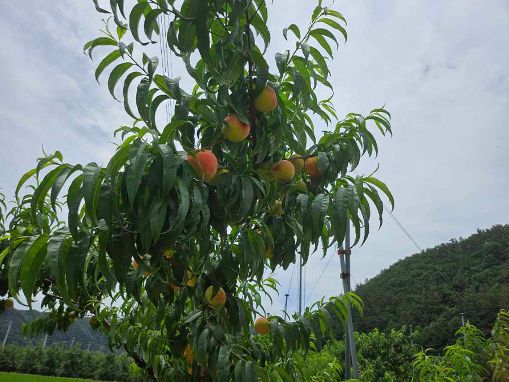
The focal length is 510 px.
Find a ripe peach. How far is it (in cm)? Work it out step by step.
Pixel: (203, 164)
Edge pixels: (195, 152), (211, 176)
Size in pixels = sqrt((211 - 195)**2 + (176 - 152)**2) = 29 px
Physical size ~ 7.0 cm
Distance from the camera = focal length * physical size / size in pixels = 510 * 7.0 / 29 = 123.1 cm
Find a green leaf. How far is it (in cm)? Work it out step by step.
Pixel: (60, 262)
Edge pixels: (56, 231), (67, 304)
Size in pixels = sqrt((67 - 56)**2 + (304 - 231)**2) = 74 px
Physical size ~ 14.3 cm
Distance from the camera = focal length * physical size / size in pixels = 510 * 14.3 / 74 = 98.6 cm
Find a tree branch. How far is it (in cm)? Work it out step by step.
Pixel: (250, 72)
Edge pixels: (246, 11), (253, 126)
Size in pixels = sqrt((253 - 246)**2 + (126 - 11)**2) = 115 px
Physical size ~ 30.1 cm
Distance from the camera = focal length * physical size / size in pixels = 510 * 30.1 / 115 = 133.5 cm
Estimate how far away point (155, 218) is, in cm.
102.0
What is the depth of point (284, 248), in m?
1.46
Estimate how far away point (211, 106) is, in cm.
131.8
